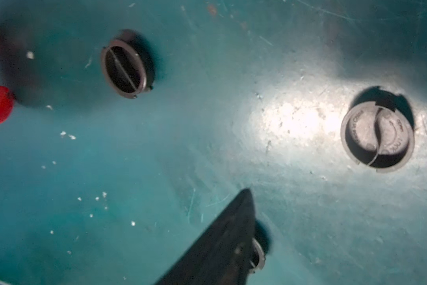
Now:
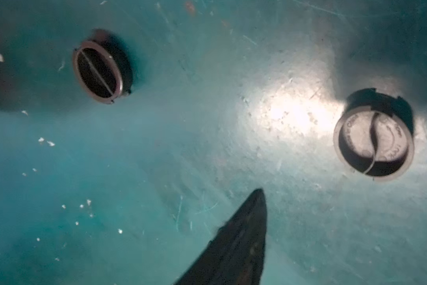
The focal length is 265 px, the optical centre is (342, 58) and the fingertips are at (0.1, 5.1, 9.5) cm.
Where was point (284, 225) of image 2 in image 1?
[291, 217]
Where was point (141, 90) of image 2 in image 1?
[162, 87]
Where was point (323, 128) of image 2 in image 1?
[330, 123]
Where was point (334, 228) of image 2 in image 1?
[338, 220]
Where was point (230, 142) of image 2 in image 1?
[243, 136]
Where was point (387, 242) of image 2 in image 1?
[389, 234]
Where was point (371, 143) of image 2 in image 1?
[375, 137]
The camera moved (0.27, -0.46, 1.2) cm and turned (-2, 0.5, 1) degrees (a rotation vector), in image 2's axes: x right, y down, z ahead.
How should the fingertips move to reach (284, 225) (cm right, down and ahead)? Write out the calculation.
In image 1: (291, 217)
Lens distortion: small
Corrected for the turn = (291, 217) rotated by (2, -0.5, -1) degrees = (292, 206)
Disparity in y = 206 - 225 = -19 px
Pixels from centre = 206 - 58 = 148 px
Depth = (focal length × move down - pixels from centre × move ahead) / disparity = (265 × (-0.46) - 148 × 1.2) / (-19) = (-121.9 - 177.6) / (-19) = -299.5 / (-19) = 15.8 cm
Right of the camera ≈ -3.5 cm
Down from the camera ≈ 9.3 cm
Offset = (right, down, depth) - fingertips = (-3.5, 9.3, 15.8) - (0.1, 5.1, 9.5) = (-3.6, 4.2, 6.3) cm
Is that point where the fingertips would close? no
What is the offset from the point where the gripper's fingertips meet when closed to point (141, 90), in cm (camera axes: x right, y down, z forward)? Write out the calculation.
In image 1: (162, 87)
Lens distortion: small
Corrected for the turn = (162, 87) rotated by (2, -0.5, -1) degrees = (160, 81)
Disparity in x = 160 - 141 = 19 px
Pixels from centre = 160 - 342 = -182 px
Depth = (focal length × move right - pixels from centre × move ahead) / disparity = (265 × 0.27 - (-182) × 1.2) / 19 = (71.55 - (-218.4)) / 19 = 289.95 / 19 = 15.3 cm
Right of the camera = (x - centre x) × depth / focal length = (141 - 342) × 15.3 / 265 = -11.6 cm
Down from the camera = (y - centre y) × depth / focal length = (90 - 58) × 15.3 / 265 = 1.8 cm
Offset = (right, down, depth) - fingertips = (-11.6, 1.8, 15.3) - (0.1, 5.1, 9.5) = (-11.7, -3.3, 5.8) cm
Is that point where the fingertips would close? no
